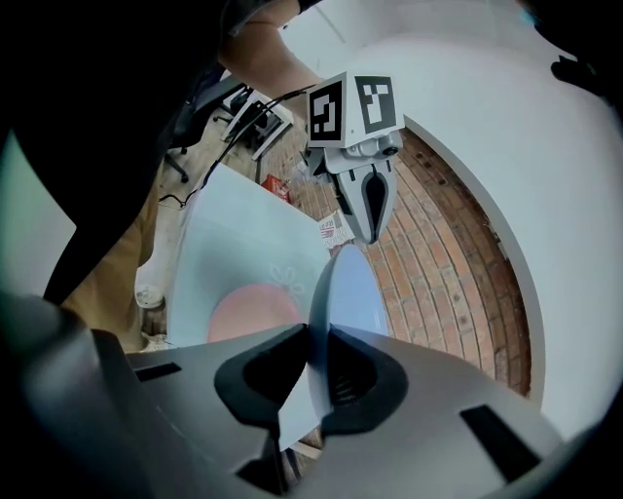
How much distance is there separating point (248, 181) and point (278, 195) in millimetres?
576

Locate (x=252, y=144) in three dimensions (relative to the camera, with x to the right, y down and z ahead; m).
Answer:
(-1.038, -1.774, 2.026)

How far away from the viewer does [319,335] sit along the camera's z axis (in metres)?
0.098

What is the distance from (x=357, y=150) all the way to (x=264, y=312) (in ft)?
1.231

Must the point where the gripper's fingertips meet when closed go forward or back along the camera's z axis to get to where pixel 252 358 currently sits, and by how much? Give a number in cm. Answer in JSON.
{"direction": "back", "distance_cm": 5.0}

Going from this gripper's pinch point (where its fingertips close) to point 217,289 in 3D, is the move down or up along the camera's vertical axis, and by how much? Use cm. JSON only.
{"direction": "down", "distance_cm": 2.8}

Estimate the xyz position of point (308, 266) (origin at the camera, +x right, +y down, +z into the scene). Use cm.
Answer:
(-2.9, 5.7, 58.3)

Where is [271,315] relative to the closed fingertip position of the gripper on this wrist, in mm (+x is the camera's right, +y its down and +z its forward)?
(-107, 110, 251)

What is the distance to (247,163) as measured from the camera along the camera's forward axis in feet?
5.799

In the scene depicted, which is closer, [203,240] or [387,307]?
[203,240]

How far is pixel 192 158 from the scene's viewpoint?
1092 millimetres

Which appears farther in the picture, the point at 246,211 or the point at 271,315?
the point at 246,211

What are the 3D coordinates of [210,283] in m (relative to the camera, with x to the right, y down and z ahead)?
(-0.223, 0.066, 0.275)

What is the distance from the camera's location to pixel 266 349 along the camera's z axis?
0.066 metres

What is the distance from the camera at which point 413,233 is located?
56.4cm

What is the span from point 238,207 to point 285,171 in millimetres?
1145

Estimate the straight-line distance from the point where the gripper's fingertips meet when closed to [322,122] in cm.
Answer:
17.0

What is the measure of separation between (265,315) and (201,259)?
201mm

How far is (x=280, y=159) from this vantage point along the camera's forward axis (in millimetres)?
1488

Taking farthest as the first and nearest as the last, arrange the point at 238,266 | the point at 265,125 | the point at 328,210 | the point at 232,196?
1. the point at 265,125
2. the point at 328,210
3. the point at 232,196
4. the point at 238,266

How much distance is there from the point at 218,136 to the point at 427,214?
8.036 ft

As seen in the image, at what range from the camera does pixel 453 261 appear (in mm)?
445

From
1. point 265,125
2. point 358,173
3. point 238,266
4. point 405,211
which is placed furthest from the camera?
point 265,125

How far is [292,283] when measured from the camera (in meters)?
0.474

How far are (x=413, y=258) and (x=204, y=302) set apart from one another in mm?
694

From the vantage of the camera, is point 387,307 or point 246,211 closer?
point 246,211

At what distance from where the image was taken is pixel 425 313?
468 mm
